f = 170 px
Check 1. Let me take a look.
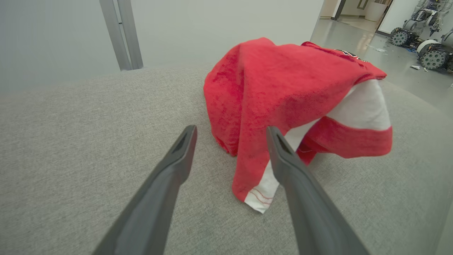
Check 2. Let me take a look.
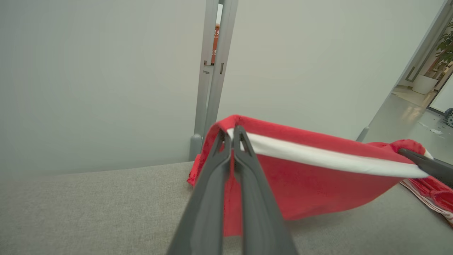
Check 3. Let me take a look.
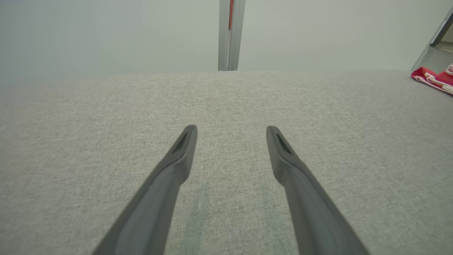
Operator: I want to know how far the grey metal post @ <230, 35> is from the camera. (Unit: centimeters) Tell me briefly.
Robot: The depth is 57.8 cm.
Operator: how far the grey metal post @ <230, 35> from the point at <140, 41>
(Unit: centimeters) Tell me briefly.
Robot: Around 28.6 cm, point to point.
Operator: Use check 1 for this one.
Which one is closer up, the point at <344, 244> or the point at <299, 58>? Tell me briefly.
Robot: Should be the point at <344, 244>.
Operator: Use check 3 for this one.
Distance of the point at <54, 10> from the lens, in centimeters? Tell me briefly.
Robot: I'd say 43.2 cm.
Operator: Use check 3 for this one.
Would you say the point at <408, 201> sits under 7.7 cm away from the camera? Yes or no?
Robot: no
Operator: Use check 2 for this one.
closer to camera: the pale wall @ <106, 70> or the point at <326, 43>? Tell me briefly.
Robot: It looks like the pale wall @ <106, 70> is nearer.
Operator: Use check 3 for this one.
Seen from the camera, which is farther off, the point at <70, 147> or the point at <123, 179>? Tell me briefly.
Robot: Probably the point at <70, 147>.
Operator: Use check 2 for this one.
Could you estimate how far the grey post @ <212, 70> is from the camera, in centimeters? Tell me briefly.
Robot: About 52.9 cm.
